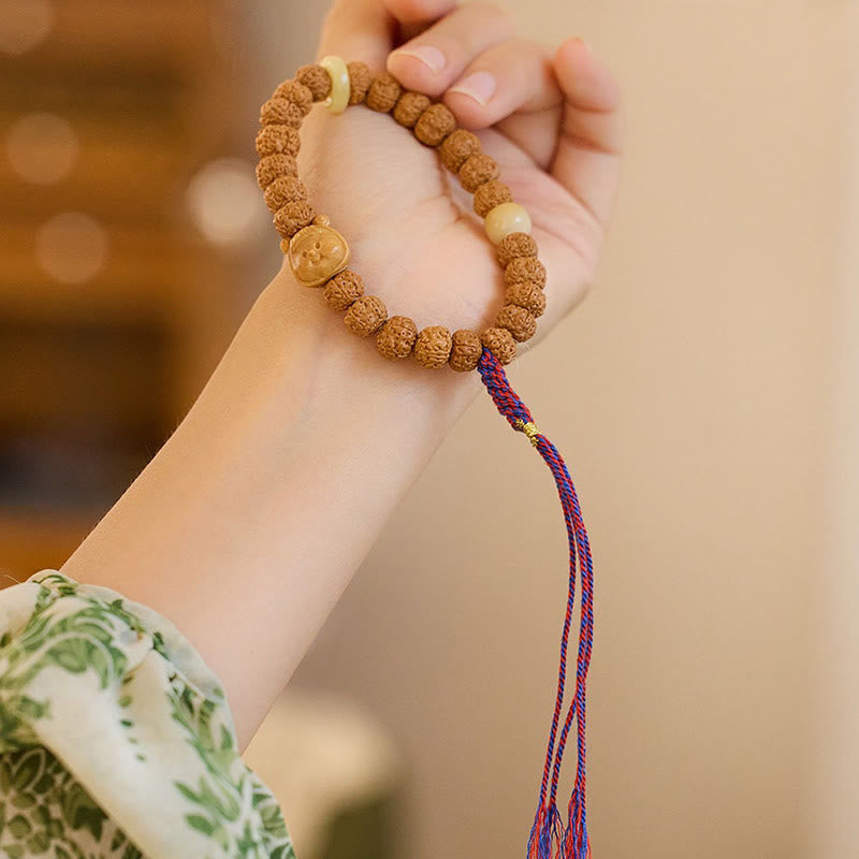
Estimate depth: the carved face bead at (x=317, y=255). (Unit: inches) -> 13.1in.
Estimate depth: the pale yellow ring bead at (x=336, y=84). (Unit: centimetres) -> 35.9cm.
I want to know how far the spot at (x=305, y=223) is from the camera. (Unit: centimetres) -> 34.0cm.
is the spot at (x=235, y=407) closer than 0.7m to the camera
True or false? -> True.
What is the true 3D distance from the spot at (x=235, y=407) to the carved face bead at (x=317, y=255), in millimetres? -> 40mm.
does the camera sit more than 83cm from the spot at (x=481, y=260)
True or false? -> False.
